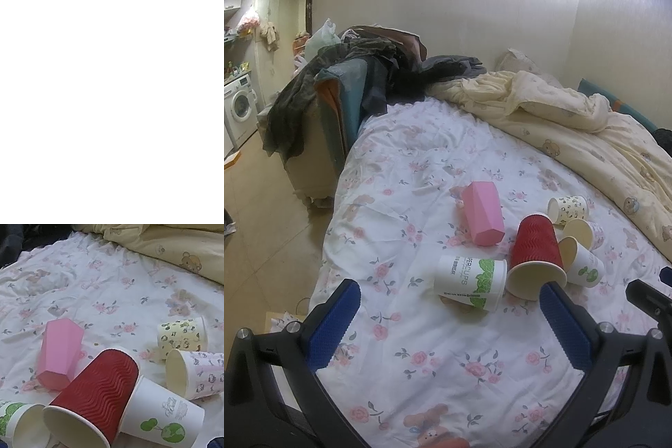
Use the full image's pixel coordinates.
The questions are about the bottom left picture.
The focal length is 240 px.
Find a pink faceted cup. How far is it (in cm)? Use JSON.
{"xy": [59, 354], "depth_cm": 33.3}
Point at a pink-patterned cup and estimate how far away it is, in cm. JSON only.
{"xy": [198, 374], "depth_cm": 26.2}
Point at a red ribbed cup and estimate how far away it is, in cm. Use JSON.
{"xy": [91, 401], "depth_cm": 24.5}
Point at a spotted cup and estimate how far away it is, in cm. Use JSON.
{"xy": [182, 337], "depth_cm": 31.8}
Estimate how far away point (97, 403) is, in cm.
24.6
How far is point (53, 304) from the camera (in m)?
0.496
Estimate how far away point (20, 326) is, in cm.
47.1
